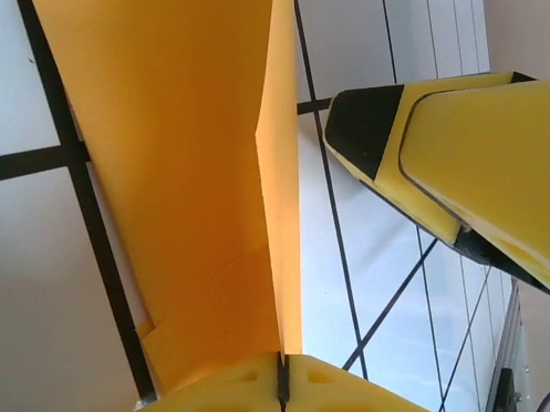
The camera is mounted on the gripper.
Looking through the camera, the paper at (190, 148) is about 4 inches away.
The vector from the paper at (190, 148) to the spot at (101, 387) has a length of 2 inches.
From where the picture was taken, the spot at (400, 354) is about 9 inches away.
